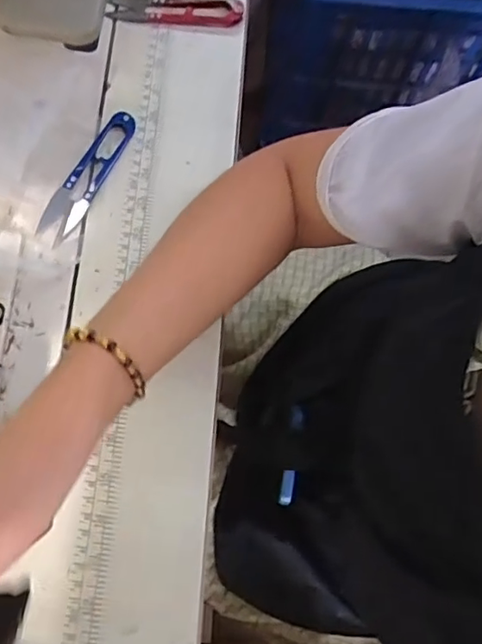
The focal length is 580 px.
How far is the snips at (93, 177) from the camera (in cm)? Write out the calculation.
Endpoints: (134, 118), (52, 248)
Actual size ≈ 11.9 cm
Apparent size = √((134 − 52)² + (248 − 118)²) = 154 px
Depth = focal length × actual size / apparent size = 580 × 11.9 / 154 = 44.8 cm
